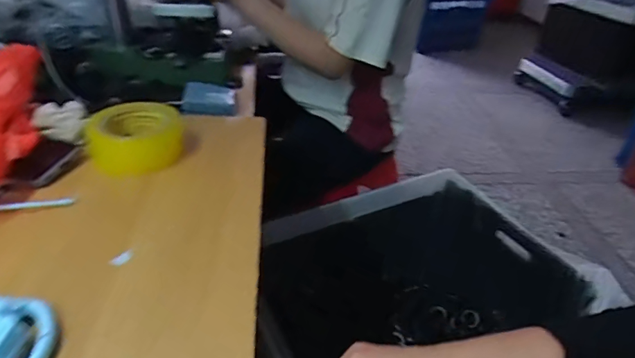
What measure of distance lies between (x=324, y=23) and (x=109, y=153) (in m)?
0.551

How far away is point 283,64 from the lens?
1264mm

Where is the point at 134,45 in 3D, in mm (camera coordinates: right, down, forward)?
(-359, -261, 876)

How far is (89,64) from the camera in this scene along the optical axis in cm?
92.1

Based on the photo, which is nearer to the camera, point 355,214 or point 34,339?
point 34,339

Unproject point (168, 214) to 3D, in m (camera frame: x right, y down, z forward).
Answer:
(-0.165, 0.039, 0.496)

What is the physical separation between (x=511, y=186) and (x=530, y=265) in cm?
147.3

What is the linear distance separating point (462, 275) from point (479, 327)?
0.152m

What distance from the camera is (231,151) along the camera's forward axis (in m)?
0.610

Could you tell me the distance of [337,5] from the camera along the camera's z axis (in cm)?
97.4

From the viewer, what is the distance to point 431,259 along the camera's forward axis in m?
1.252

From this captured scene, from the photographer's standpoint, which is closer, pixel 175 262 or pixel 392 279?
pixel 175 262

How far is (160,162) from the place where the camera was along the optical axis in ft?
1.880

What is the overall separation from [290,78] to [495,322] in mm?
860

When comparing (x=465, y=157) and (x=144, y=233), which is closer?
(x=144, y=233)

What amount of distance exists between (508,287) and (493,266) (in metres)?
0.066

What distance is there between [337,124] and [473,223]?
47.5 cm

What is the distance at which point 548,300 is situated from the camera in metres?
1.144

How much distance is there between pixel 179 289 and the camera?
411 millimetres

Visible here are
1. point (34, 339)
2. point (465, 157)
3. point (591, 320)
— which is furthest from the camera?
point (465, 157)

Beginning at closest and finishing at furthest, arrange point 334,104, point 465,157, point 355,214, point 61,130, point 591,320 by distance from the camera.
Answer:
point 591,320 < point 61,130 < point 334,104 < point 355,214 < point 465,157

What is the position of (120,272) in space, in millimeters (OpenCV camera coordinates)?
(-187, 88, 425)

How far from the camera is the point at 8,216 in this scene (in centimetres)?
47.8
